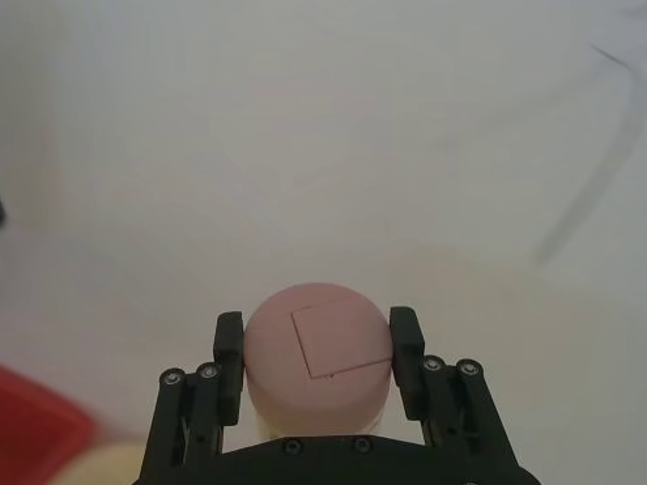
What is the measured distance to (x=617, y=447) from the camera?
0.991 feet

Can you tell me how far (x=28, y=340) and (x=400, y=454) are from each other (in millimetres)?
367

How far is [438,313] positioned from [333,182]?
0.096 meters

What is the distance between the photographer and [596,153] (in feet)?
0.853

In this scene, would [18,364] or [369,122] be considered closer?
[369,122]

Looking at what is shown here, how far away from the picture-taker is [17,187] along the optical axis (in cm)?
34.6

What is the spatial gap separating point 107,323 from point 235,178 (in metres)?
0.157

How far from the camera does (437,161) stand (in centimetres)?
27.7

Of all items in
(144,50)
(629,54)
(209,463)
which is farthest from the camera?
(144,50)

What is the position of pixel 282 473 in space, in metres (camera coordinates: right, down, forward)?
(-0.009, 0.049, 0.109)

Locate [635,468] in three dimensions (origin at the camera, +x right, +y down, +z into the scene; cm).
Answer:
(17.5, 12.7, 30.3)

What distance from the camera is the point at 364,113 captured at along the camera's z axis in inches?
11.00

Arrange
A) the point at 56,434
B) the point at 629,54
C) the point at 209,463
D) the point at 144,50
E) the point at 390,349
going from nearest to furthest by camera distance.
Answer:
1. the point at 209,463
2. the point at 390,349
3. the point at 629,54
4. the point at 144,50
5. the point at 56,434

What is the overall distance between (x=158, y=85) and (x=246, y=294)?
140 millimetres

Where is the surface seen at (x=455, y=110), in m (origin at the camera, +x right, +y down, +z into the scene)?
(0.069, -0.069, 0.269)

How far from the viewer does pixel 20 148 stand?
1.092ft

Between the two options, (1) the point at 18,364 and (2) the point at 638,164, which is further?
(1) the point at 18,364

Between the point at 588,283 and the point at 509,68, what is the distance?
0.392ft

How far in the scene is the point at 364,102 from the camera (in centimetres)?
27.8

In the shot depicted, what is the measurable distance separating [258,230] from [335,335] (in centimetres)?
15.8

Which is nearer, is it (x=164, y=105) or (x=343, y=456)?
(x=343, y=456)

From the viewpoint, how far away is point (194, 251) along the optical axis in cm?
33.1

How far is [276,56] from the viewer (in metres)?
0.281
